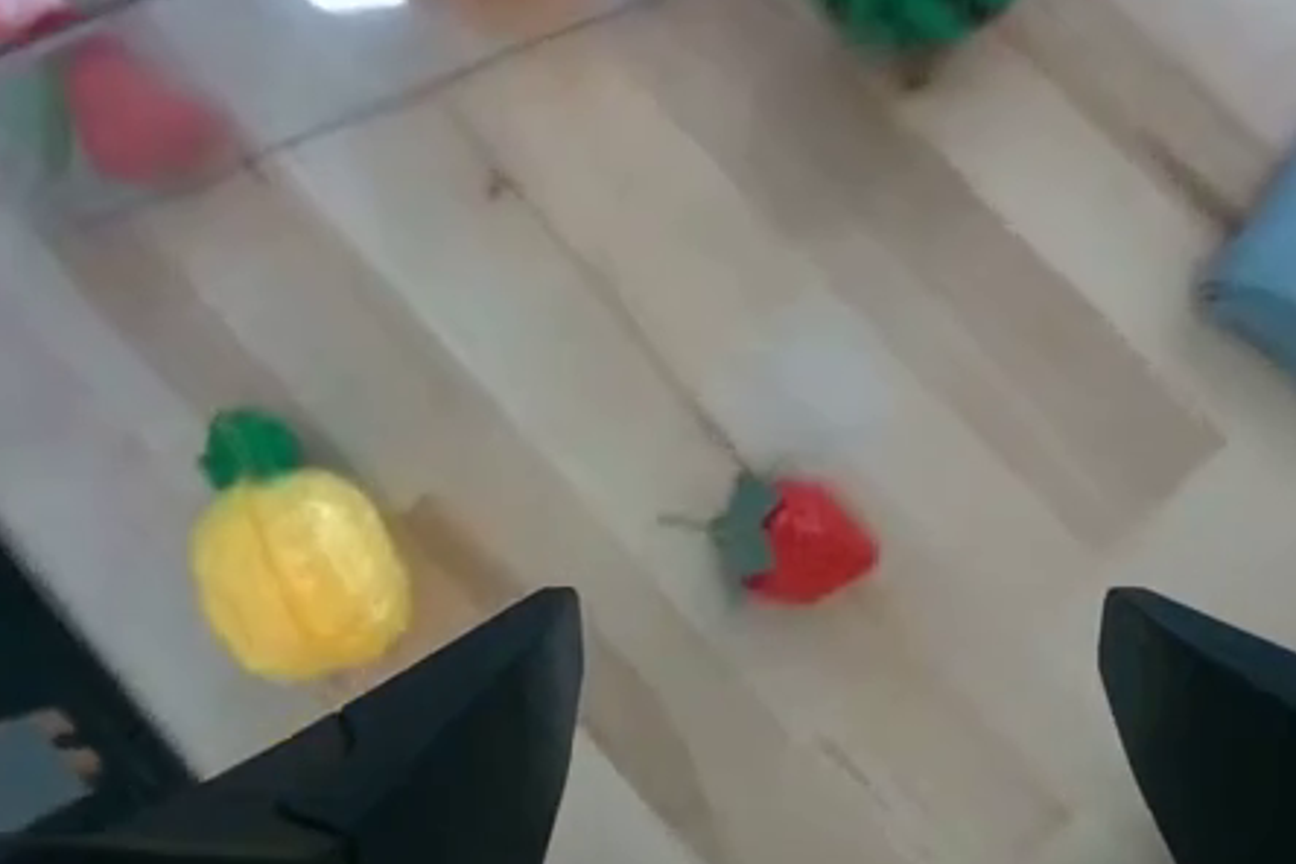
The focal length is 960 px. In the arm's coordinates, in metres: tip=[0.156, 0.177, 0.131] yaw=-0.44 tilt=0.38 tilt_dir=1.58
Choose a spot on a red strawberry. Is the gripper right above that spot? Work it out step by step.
Red strawberry: pixel (798, 547)
Where the gripper would land: (912, 526)
Gap right in the picture ≈ -0.026 m
Gap up in the picture ≈ -0.003 m
Picture right, in the arm's axes = (cos(yaw), sin(yaw)) = (cos(-0.44), sin(-0.44)) = (0.905, -0.426)
Picture up, in the arm's axes = (-sin(yaw), cos(yaw)) = (0.426, 0.905)
Move = gap right · picture right + gap up · picture up = -0.026 · (0.905, -0.426) + (-0.003) · (0.426, 0.905) = (-0.025, 0.008) m
New position = tip + move = (0.156, 0.177) + (-0.025, 0.008) = (0.131, 0.185) m
Distance to move = √((-0.025)² + 0.008²) = 0.026 m
Lined up (within 0.02 m)? 0.026 ≥ 0.02, so no
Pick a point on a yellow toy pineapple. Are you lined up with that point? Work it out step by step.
Yellow toy pineapple: pixel (305, 588)
Where the gripper would land: (912, 526)
Gap right in the picture ≈ -0.146 m
Gap up in the picture ≈ -0.014 m
Picture right, in the arm's axes = (cos(yaw), sin(yaw)) = (cos(-0.44), sin(-0.44)) = (0.905, -0.426)
Picture up, in the arm's axes = (-sin(yaw), cos(yaw)) = (0.426, 0.905)
Move = gap right · picture right + gap up · picture up = -0.146 · (0.905, -0.426) + (-0.014) · (0.426, 0.905) = (-0.138, 0.050) m
New position = tip + move = (0.156, 0.177) + (-0.138, 0.050) = (0.018, 0.227) m
Distance to move = √((-0.138)² + 0.050²) = 0.147 m
Lined up (within 0.02 m)? 0.147 ≥ 0.02, so no
